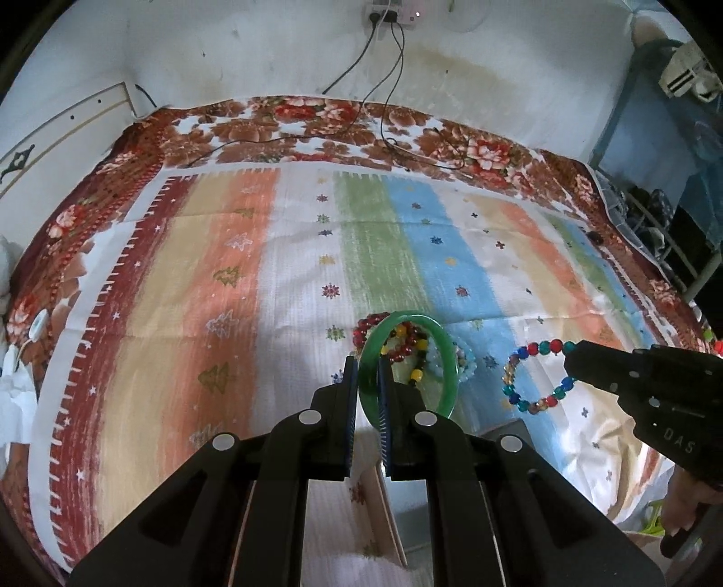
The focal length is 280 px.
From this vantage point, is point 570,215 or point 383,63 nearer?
point 383,63

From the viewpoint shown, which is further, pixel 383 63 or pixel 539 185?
pixel 539 185

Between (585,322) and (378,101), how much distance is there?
37.00 inches

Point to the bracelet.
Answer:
(545, 347)

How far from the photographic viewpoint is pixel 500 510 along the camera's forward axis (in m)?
0.049

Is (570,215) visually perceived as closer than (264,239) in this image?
No

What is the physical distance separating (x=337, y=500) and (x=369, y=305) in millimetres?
230

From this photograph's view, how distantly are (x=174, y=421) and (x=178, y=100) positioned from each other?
3.627 ft

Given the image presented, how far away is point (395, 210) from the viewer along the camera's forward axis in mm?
510

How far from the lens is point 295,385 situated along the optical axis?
0.261 m

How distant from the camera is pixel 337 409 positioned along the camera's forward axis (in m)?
0.085

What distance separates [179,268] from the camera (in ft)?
1.061

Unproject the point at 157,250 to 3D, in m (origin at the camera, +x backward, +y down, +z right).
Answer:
(-0.335, -0.074, -0.322)

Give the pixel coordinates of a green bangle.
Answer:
[445, 352]

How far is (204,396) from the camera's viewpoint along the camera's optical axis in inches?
9.01

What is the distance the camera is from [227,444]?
63 mm

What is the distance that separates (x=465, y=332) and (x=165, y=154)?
79.8 cm

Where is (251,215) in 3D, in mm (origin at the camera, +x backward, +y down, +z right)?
(-418, -137, -190)

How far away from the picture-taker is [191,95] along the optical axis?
26.17 inches
